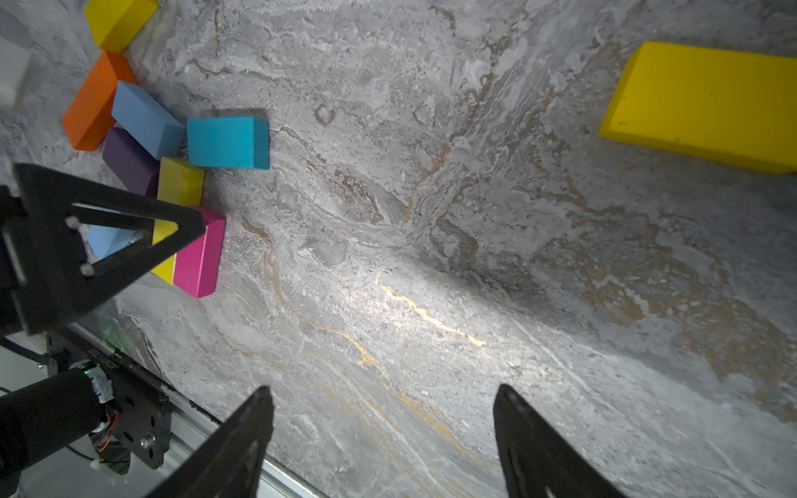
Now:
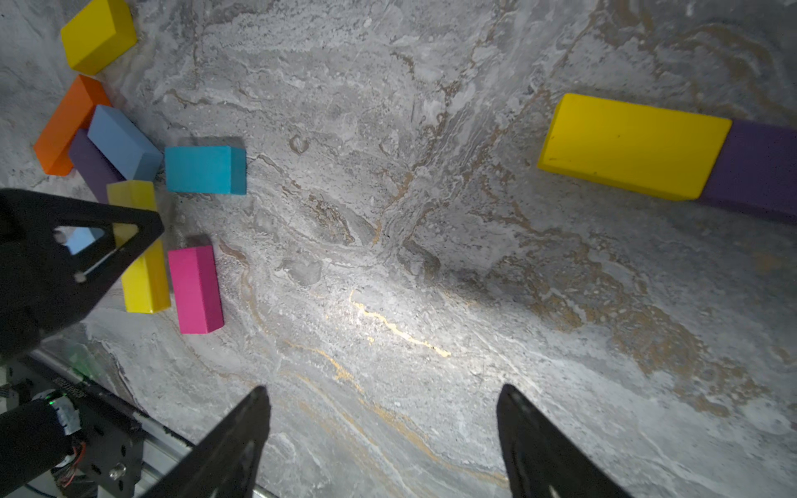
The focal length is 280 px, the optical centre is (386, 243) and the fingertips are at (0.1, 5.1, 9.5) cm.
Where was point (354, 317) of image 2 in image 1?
[381, 301]
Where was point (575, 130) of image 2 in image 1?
[655, 87]
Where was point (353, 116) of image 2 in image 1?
[385, 82]
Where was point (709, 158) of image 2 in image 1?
out of view
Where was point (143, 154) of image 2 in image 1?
[165, 126]
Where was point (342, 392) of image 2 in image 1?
[366, 378]
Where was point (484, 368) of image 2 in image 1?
[523, 360]
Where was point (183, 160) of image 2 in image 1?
[205, 133]
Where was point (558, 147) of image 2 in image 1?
[631, 109]
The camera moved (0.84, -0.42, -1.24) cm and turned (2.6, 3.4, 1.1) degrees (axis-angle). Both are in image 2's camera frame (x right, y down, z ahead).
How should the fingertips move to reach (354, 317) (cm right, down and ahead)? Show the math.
In image 1: (381, 301)
Lens distortion: small
Without the rotation = (381, 301) rotated by (-2.6, -3.4, -1.1) degrees = (365, 315)
Parallax in x = 365 − 354 = 11 px
Pixels from centre = 365 − 386 = -21 px
Depth = (focal length × move right − pixels from centre × move ahead) ÷ parallax = (280 × 0.84 − (-21) × (-1.24)) ÷ 11 = (235.2 − 26.04) ÷ 11 = 209.16 ÷ 11 = 19.0 cm
Right of the camera ≈ -2.1 cm
Down from the camera ≈ 4.7 cm
Offset = (right, down, depth) − fingertips = (-2.1, 4.7, 19.0) − (0.1, 5.1, 9.5) = (-2.2, -0.4, 9.5) cm
Is that point where the fingertips would close? no
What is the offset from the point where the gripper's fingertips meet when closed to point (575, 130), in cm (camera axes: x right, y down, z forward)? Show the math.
In image 1: (655, 87)
Lens distortion: small
Without the rotation = (655, 87) rotated by (-2.6, -3.4, -1.1) degrees = (616, 106)
Parallax in x = 616 − 575 = 41 px
Pixels from centre = 616 − 386 = 230 px
Depth = (focal length × move right − pixels from centre × move ahead) ÷ parallax = (280 × 0.84 − 230 × (-1.24)) ÷ 41 = (235.2 − (-285.2)) ÷ 41 = 520.4 ÷ 41 = 12.7 cm
Right of the camera ≈ 8.7 cm
Down from the camera ≈ -4.8 cm
Offset = (right, down, depth) − fingertips = (8.7, -4.8, 12.7) − (0.1, 5.1, 9.5) = (8.6, -9.9, 3.2) cm
Is that point where the fingertips would close? no
